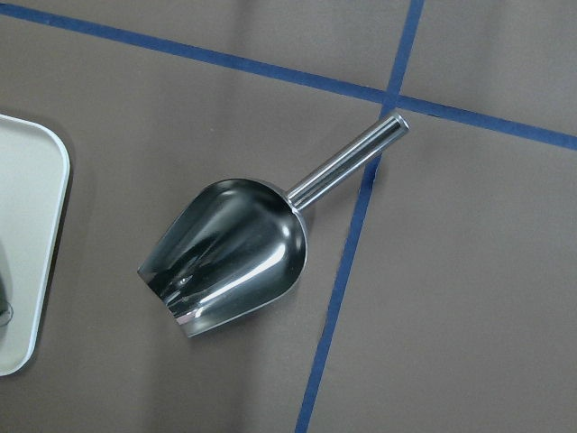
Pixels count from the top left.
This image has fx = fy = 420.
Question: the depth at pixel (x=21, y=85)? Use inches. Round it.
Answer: 14 in or so.

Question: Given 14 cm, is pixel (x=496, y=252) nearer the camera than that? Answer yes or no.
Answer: no

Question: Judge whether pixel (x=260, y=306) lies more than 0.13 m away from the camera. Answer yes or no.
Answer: yes

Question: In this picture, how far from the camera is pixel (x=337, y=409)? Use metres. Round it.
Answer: 0.35 m.

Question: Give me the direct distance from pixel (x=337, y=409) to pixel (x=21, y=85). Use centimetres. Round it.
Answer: Looks like 38 cm.

